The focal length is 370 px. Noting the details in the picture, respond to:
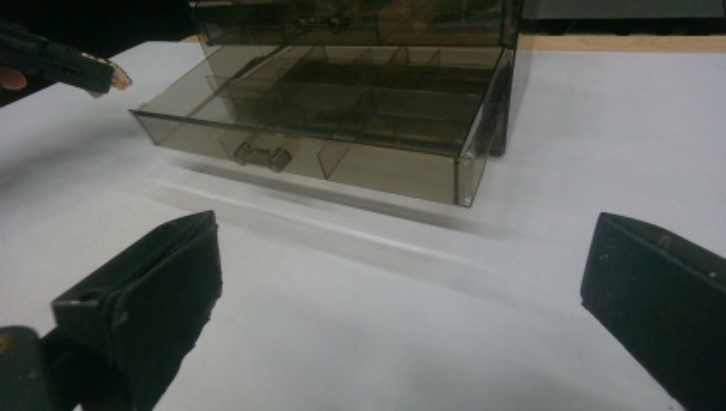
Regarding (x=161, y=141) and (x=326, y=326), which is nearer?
(x=326, y=326)

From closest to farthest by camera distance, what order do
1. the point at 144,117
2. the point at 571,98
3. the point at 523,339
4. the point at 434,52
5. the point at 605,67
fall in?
the point at 523,339 → the point at 434,52 → the point at 144,117 → the point at 571,98 → the point at 605,67

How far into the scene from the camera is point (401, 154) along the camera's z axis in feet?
0.56

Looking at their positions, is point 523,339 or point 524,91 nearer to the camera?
point 523,339

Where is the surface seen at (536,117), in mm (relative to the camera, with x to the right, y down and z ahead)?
(127, -64, 271)

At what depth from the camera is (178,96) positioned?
271mm

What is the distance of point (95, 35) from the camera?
2.176 ft

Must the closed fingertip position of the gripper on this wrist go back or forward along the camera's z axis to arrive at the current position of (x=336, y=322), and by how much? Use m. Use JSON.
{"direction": "forward", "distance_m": 0.059}

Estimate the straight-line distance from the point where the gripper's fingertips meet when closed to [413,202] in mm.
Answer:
113

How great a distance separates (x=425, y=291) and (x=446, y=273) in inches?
0.58

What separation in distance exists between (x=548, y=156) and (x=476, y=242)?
0.09 m

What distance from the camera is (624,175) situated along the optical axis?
0.698 ft

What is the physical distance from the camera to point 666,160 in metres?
0.22

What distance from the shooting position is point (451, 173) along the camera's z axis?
0.546 feet

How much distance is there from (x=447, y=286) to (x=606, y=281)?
3.81 inches

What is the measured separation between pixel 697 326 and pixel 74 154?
0.43 meters

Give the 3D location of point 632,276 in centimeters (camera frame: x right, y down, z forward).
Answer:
(5.5, 1.5, 7.6)

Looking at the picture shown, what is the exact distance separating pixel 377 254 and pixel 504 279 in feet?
0.21

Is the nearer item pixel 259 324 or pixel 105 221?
pixel 259 324

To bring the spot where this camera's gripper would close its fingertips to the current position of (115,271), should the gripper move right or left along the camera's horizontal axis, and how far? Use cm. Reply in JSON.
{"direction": "left", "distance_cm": 4.7}

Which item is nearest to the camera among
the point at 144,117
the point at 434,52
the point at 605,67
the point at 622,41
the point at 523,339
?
the point at 523,339

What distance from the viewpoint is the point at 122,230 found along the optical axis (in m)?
0.24

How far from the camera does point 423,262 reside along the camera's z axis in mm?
189

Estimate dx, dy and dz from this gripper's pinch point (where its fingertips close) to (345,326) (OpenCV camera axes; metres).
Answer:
(-0.017, 0.048, 0.056)

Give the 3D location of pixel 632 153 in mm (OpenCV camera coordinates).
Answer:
(165, -32, 226)

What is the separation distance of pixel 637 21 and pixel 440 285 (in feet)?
5.40

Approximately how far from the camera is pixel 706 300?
0.06 m
